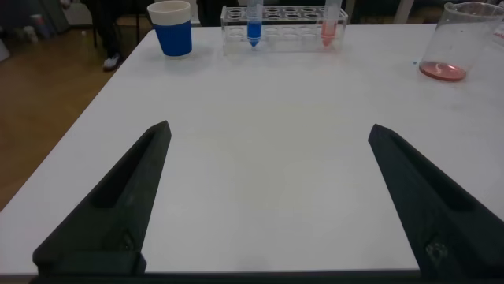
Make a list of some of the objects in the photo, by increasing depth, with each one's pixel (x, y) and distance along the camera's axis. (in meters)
- clear glass beaker: [462, 31], 0.373 m
- blue and white cup: [171, 20], 0.444 m
- tube with blue liquid: [258, 15], 0.469 m
- tube with red liquid: [325, 39], 0.506 m
- clear test tube rack: [284, 28], 0.595 m

